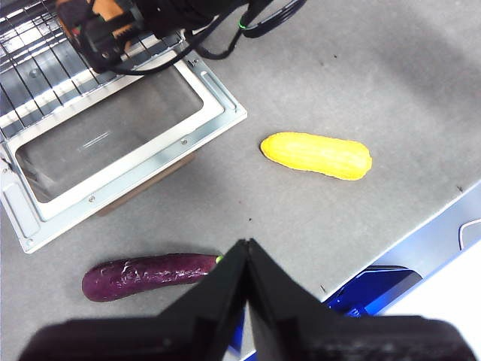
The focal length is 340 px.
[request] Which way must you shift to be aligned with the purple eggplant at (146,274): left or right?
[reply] Left
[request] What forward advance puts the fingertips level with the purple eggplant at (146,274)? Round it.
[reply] 20 cm
